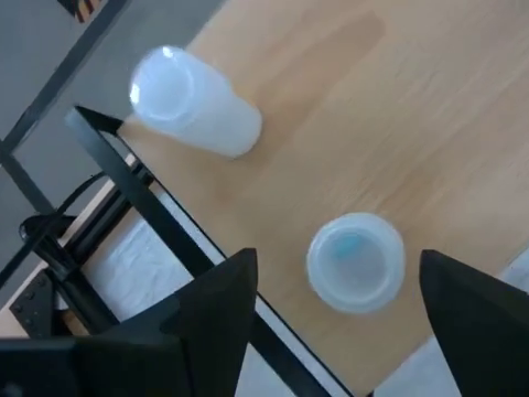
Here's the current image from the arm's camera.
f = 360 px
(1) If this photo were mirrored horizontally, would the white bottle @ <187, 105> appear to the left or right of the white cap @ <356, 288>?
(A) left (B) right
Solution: B
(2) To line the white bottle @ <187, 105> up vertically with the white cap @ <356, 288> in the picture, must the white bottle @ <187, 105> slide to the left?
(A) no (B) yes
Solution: A
